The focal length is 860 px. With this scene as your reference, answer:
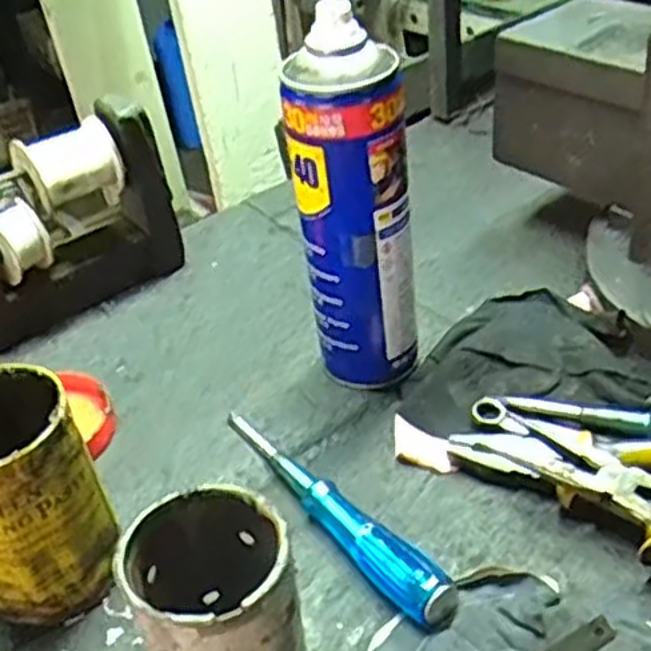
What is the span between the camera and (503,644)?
0.394 meters

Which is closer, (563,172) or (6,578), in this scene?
(6,578)

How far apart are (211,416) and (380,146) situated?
20.8 cm

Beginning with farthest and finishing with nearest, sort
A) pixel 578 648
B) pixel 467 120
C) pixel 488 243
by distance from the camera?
pixel 467 120
pixel 488 243
pixel 578 648

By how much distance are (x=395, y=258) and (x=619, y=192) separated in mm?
191

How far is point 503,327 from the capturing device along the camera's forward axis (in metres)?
0.564

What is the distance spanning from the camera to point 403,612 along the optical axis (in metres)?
0.417

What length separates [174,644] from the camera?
32.3 centimetres

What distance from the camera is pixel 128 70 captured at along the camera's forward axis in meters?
1.200

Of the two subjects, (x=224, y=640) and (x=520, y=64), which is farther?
(x=520, y=64)

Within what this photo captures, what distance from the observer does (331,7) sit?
454mm

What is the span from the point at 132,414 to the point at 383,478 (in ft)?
0.583

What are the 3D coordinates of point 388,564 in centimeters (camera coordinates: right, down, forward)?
(3.2, 12.1, 42.7)

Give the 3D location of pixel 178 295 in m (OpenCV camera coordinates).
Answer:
(-0.114, -0.023, 0.682)

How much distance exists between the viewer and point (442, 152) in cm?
84.0

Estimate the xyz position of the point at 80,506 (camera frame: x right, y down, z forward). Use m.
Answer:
(-0.119, 0.089, 0.424)

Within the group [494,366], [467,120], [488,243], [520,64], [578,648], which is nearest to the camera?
[578,648]

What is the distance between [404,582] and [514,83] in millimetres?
390

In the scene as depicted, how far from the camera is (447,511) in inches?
18.60

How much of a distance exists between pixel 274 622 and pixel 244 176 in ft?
2.275

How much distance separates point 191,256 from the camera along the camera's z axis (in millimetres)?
725

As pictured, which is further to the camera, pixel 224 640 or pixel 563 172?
pixel 563 172

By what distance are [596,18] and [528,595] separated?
418mm
